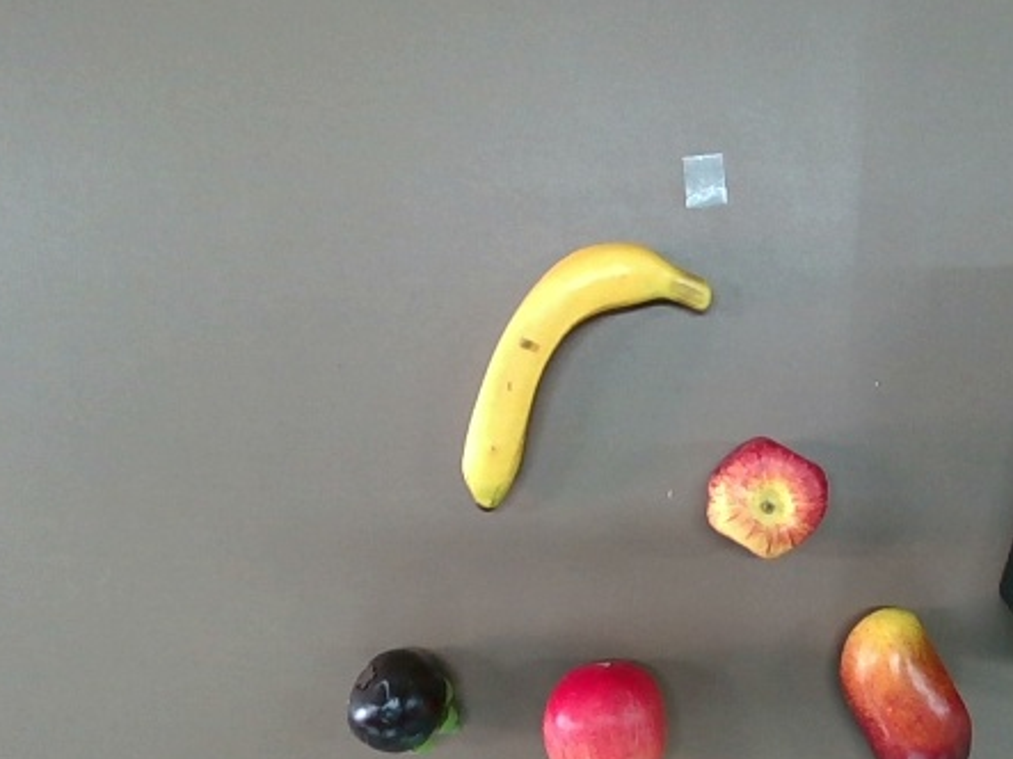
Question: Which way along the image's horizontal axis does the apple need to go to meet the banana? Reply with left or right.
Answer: left

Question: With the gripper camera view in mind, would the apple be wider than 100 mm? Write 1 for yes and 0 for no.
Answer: 0

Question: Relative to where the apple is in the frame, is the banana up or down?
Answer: up

